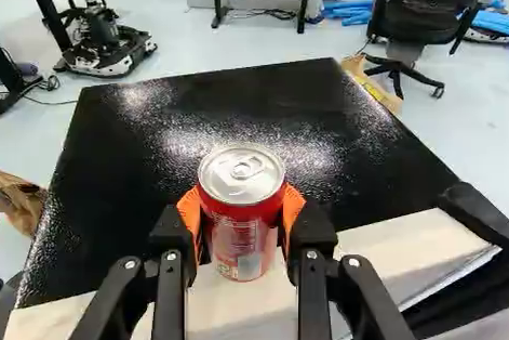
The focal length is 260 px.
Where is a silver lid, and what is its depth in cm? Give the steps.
Pixel: (242, 173)
Opposite edges: (198, 174), (284, 174)
Apparent size = 284 − 198 = 86 px
Real size ≈ 5.5 cm
Depth = focal length × real size / apparent size = 260 × 5.5 / 86 = 16.6 cm
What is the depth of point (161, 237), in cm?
13.3
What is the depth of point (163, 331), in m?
0.094
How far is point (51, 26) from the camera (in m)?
1.902
